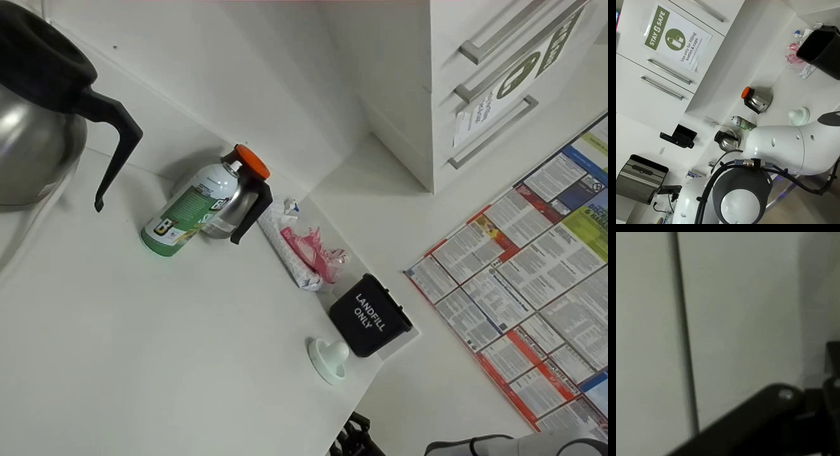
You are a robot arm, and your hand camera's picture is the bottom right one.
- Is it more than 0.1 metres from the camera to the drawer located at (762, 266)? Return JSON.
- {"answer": true}
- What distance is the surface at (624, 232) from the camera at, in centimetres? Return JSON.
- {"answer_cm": 19}
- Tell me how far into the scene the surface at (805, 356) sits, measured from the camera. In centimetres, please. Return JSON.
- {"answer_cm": 18}
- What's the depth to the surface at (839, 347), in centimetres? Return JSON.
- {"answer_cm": 16}
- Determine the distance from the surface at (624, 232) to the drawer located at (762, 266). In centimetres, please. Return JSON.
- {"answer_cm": 7}
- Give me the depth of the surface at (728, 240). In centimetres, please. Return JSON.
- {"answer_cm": 18}
